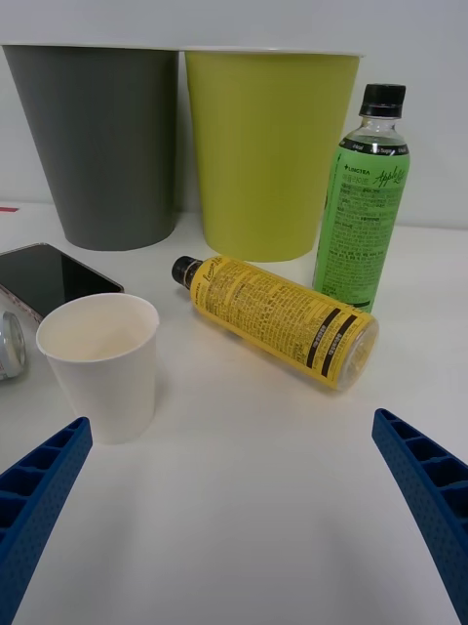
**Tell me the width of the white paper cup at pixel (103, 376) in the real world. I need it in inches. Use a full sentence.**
A gripper closing on the white paper cup at pixel (103, 376) needs an opening of about 2.6 inches.

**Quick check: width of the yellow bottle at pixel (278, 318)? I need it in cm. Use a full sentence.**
Measured across, the yellow bottle at pixel (278, 318) comes to 6.3 centimeters.

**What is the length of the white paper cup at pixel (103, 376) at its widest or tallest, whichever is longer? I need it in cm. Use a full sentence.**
The longest measurement of the white paper cup at pixel (103, 376) is around 9.8 centimeters.

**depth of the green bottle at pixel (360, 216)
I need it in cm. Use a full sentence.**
The green bottle at pixel (360, 216) is at a depth of 31.5 centimeters.

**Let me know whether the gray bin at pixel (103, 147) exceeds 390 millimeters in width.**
no

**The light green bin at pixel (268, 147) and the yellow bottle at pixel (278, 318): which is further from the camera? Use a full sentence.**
Of the light green bin at pixel (268, 147) and the yellow bottle at pixel (278, 318), the more remote from the camera is the light green bin.

